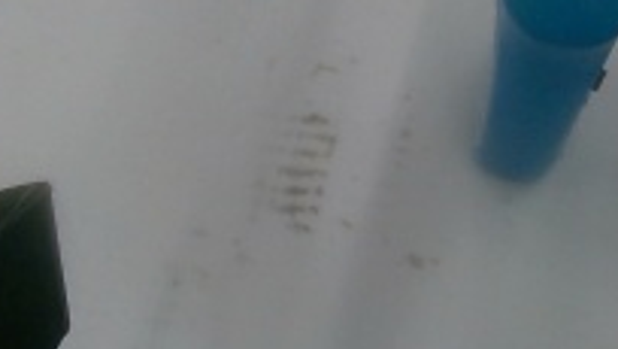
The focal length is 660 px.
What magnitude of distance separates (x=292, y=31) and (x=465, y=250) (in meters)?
0.17

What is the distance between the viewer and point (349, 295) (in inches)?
14.26

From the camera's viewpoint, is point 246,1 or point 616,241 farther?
point 246,1

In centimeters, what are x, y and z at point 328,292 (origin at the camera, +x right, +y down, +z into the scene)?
(1.1, 6.6, 36.4)

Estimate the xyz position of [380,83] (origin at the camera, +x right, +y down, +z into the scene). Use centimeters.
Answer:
(4.3, -5.5, 39.7)

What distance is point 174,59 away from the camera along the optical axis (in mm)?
425

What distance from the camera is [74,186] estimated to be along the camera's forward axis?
1.344ft

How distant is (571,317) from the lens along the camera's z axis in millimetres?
341

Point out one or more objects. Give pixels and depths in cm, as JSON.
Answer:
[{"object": "bottle", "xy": [571, 4], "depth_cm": 21.5}]

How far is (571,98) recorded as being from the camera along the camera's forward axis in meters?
0.27

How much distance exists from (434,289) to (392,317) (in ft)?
0.09

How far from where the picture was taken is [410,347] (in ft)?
1.15

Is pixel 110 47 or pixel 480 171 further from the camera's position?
pixel 110 47

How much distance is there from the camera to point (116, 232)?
396 millimetres

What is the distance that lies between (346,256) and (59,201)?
0.18 m

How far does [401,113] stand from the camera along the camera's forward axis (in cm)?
38.9

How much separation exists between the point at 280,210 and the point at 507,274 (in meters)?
0.13

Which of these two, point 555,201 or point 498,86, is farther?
point 555,201
